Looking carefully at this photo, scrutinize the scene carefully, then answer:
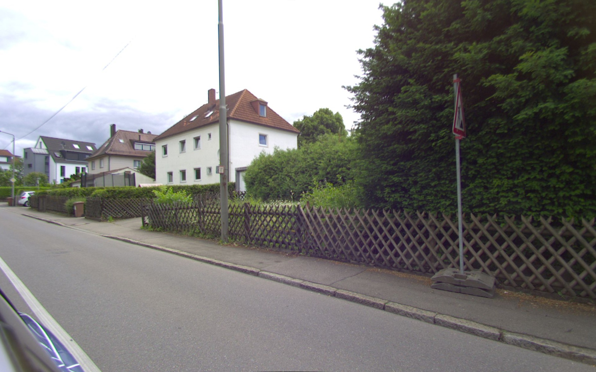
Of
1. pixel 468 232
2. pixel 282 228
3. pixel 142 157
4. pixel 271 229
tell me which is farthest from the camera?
pixel 142 157

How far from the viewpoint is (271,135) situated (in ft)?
94.4

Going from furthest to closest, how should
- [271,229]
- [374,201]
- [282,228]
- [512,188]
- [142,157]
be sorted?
[142,157] > [282,228] > [271,229] > [374,201] > [512,188]

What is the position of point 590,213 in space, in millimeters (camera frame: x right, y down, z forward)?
(3858, 360, 4019)

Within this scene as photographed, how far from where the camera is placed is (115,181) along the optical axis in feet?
111

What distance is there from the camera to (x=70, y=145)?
74.4 metres

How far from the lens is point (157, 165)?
33.6m

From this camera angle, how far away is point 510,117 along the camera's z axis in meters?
4.21

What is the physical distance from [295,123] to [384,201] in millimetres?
46777

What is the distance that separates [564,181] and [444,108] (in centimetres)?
182

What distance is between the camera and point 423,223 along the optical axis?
5.11 m

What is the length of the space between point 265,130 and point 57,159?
63.5 meters

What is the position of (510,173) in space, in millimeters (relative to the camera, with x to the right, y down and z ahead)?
(3133, -159, 4479)

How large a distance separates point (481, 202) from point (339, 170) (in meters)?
6.53

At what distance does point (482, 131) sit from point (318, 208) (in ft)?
14.0

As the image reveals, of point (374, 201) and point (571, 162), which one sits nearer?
point (571, 162)

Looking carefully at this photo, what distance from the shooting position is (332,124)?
52170 mm

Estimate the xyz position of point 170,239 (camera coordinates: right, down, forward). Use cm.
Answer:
(-387, 165, 972)

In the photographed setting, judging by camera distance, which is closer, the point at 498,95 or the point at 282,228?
the point at 498,95

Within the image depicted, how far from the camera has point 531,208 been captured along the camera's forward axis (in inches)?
170

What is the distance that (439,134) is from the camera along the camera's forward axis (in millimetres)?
4694

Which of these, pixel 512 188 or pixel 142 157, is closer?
pixel 512 188

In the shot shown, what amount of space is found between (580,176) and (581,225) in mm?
640
